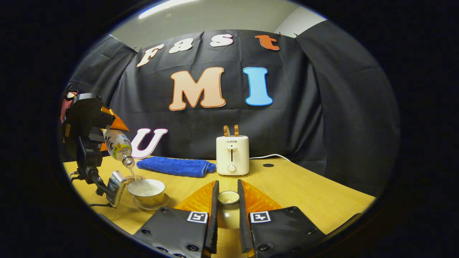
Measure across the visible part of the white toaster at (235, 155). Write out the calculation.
True size ≈ 13.0 cm
Endpoints: (216, 155), (248, 155)
Apparent size = 248 − 216 = 32 px
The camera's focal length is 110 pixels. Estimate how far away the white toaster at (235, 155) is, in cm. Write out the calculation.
Depth = focal length × true size ÷ apparent size = 110 × 13.0 ÷ 32 = 44.7 cm
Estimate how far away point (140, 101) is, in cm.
77.6
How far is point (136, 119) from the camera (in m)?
0.788
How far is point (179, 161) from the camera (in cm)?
53.3
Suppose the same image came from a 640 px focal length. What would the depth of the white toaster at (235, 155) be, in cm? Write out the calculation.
Depth = focal length × true size ÷ apparent size = 640 × 13.0 ÷ 32 = 260.0 cm
